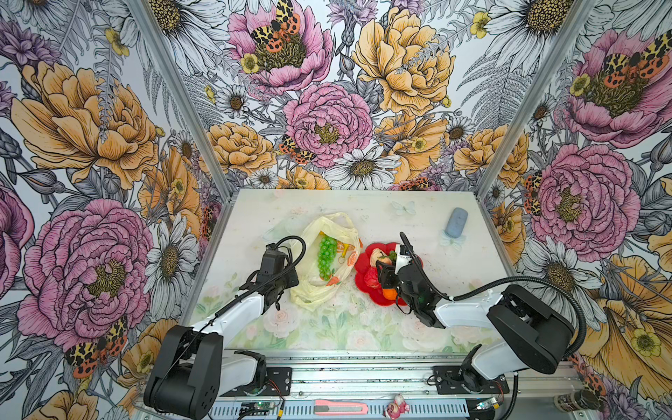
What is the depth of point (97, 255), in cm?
61.2
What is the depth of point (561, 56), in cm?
80.4
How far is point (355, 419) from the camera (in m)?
0.701
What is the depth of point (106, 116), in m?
0.632
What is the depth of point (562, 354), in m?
0.442
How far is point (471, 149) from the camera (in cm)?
110.6
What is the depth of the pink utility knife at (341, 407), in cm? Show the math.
Physical span ≈ 14.8 cm
Opposite edges: (313, 407), (369, 407)
Span in the image = 369 - 313 = 56 px
Focal length ≈ 270 px
Distance = focal length * physical span / span in the image = 270 * 14.8 / 56 = 71.4 cm
